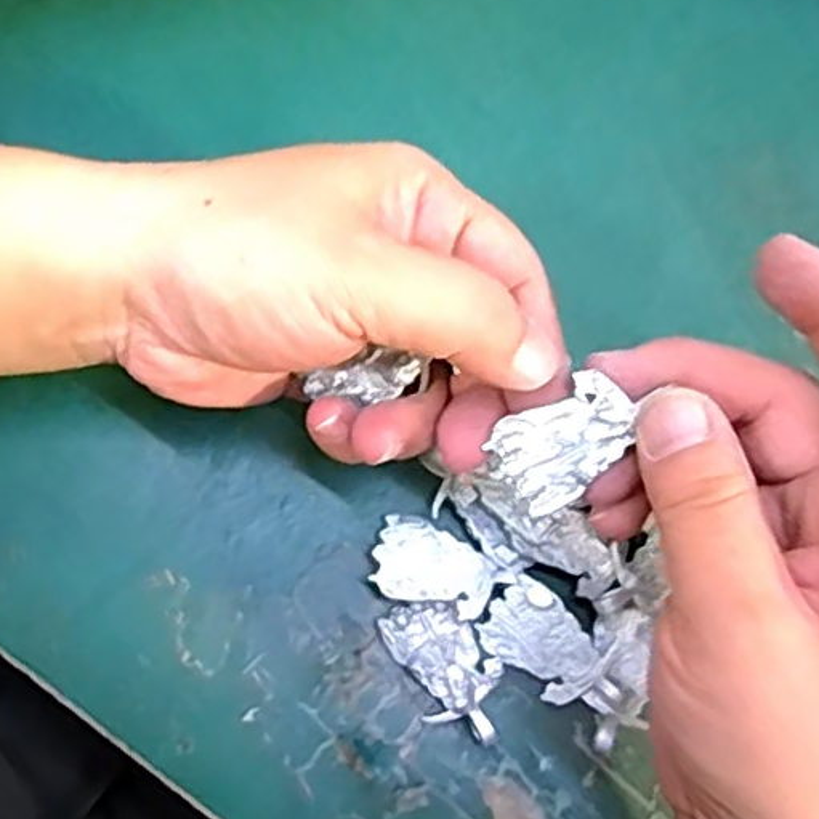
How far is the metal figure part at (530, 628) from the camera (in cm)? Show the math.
Opposite edges: (494, 598), (595, 665)
Physical size ≈ 3.3 cm
Size in the image = √((595 - 494)² + (665 - 598)²) = 121 px
Focal length ≈ 960 px
Distance from the camera = focal length · physical size / size in the image = 960 · 3.3 / 121 = 26.2 cm
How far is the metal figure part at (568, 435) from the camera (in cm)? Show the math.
Opposite edges: (617, 384), (507, 499)
Physical size ≈ 3.7 cm
Size in the image = √((617 - 507)² + (499 - 384)²) = 159 px
Distance from the camera = focal length · physical size / size in the image = 960 · 3.7 / 159 = 22.3 cm
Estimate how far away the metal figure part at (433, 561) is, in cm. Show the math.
Opposite edges: (371, 550), (495, 581)
Physical size ≈ 3.5 cm
Size in the image = √((495 - 371)² + (581 - 550)²) = 128 px
Distance from the camera = focal length · physical size / size in the image = 960 · 3.5 / 128 = 26.2 cm
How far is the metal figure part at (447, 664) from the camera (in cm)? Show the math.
Opposite edges: (409, 602), (490, 744)
Physical size ≈ 4.5 cm
Size in the image = √((490 - 409)² + (744 - 602)²) = 163 px
Distance from the camera = focal length · physical size / size in the image = 960 · 4.5 / 163 = 26.5 cm
